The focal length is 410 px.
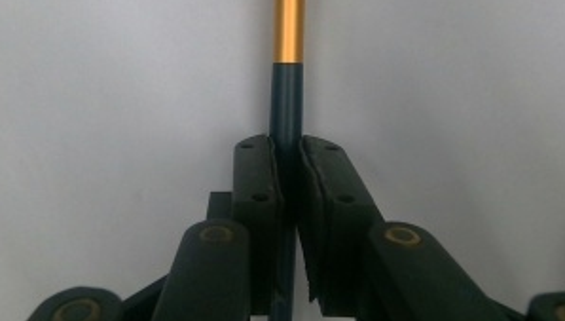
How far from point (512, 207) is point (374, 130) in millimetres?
46

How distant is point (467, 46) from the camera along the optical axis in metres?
0.114

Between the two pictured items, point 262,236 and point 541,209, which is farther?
point 541,209

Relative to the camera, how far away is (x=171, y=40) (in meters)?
0.107

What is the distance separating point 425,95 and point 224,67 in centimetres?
5.5

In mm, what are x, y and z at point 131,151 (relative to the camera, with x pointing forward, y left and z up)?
(111, 42, 3)

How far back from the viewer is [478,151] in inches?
4.64

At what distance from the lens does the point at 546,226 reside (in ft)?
0.402

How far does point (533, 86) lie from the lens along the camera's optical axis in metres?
0.116

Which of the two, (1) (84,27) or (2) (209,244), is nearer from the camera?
(2) (209,244)

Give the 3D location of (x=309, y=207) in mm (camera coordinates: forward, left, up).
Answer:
(81, -5, -9)

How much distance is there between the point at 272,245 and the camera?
7.3 cm

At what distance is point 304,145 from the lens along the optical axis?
0.315 feet

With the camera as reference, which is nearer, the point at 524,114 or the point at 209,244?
the point at 209,244

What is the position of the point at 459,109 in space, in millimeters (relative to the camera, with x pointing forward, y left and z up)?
(116, -48, 14)

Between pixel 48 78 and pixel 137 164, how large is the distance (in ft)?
0.109

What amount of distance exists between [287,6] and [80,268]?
3.61 inches

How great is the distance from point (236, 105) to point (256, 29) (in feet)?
0.068

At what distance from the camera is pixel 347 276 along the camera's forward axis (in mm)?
75

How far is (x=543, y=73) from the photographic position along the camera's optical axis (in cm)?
11.6
